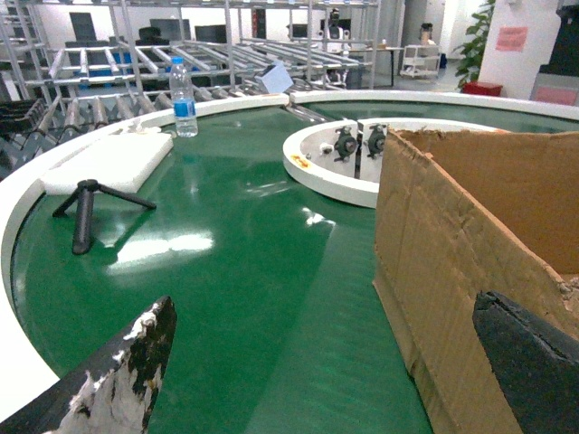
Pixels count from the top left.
The camera is separated from the point at (25, 268) by 0.510 m.
In the comparison between the point at (468, 212) and the black tripod near (86, 212), the closer to the camera is the point at (468, 212).
The depth of the white foam slab near (109, 160) exceeds that of the point at (556, 258) by 0.329 m.
The belt near (234, 271) sits 0.509 m from the camera.
Measured from the camera, the point at (496, 107) is 1.411 m away.
From the viewpoint of this photo, the point at (82, 338) is 0.400 m away.
